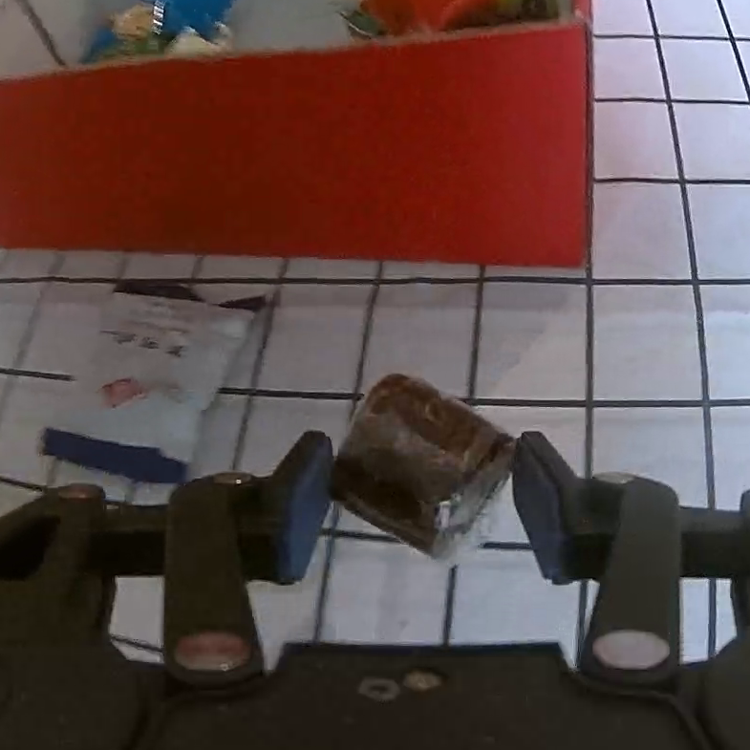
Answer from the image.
How wide does the brown snack at (420, 464) measure? I need it in cm. No need to be exact. 3 centimeters
Depth reading at the brown snack at (420, 464)? I need it in cm. No need to be exact. 13 centimeters
Along the viewing direction, how far away is the box at (320, 140)? I need it in cm. No need to be exact. 21 centimeters
